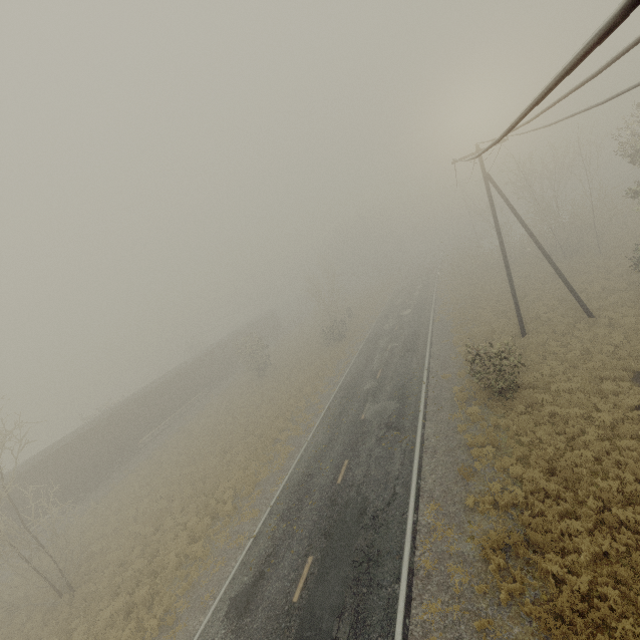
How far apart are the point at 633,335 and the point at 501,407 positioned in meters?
7.65

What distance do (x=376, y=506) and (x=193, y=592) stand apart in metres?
8.39

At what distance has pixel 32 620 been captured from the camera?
15754 mm

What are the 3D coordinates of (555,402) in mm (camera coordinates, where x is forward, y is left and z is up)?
(14122, -10369, -3651)

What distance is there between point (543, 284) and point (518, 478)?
22.9 metres

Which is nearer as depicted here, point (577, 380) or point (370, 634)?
point (370, 634)

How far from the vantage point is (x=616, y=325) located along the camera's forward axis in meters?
17.8

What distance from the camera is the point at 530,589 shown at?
28.0 feet

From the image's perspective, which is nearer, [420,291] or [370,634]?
[370,634]

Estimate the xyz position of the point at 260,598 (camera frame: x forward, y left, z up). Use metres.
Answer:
(11.36, 2.10, -9.86)

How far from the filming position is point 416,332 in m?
29.9

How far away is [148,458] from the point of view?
29.1 meters

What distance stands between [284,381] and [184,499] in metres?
15.5

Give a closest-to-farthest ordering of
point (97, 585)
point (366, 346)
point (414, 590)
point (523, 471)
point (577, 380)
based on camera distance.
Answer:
point (414, 590) → point (523, 471) → point (577, 380) → point (97, 585) → point (366, 346)

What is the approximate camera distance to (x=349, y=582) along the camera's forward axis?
1053cm

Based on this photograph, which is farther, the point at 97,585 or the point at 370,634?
the point at 97,585

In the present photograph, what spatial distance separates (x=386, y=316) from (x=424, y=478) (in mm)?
27587

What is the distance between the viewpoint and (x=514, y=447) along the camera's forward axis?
12.8 metres

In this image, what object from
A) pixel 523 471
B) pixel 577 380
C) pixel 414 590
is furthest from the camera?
pixel 577 380

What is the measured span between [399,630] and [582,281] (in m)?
26.8

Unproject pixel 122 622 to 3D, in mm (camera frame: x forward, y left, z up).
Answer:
(13180, 8082, -12424)
